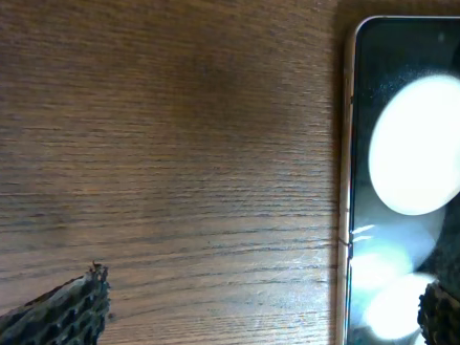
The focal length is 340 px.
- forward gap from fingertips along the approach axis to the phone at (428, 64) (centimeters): 6
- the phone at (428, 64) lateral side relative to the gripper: right
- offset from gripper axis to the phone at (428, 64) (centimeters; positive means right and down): (6, -5)
